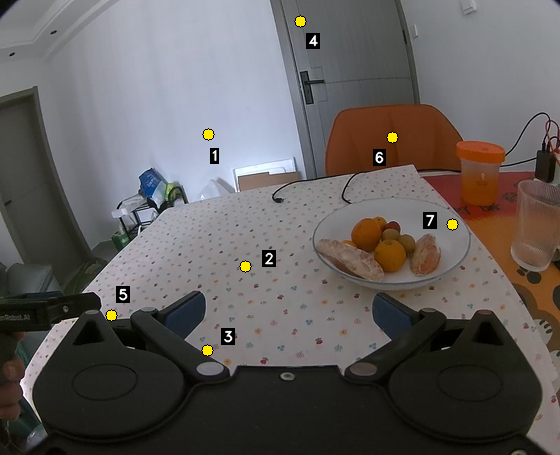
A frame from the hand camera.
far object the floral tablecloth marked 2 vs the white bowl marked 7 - the floral tablecloth
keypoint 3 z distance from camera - 25 cm
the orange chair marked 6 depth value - 76 cm
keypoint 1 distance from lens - 177 cm
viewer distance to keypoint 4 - 131 cm
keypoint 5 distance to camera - 32 cm
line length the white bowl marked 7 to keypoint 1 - 182 cm
